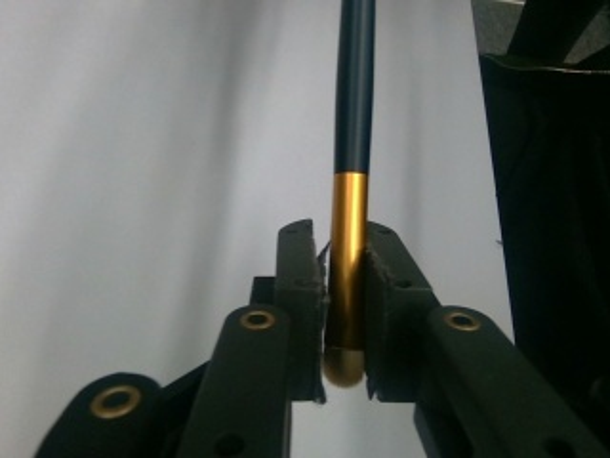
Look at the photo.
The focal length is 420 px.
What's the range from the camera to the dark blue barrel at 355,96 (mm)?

98 mm

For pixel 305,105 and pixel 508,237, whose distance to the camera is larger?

pixel 508,237

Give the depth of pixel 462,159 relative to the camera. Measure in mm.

219 mm

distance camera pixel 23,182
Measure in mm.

188 mm

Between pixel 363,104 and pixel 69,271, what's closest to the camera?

pixel 363,104

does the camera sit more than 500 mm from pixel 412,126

no

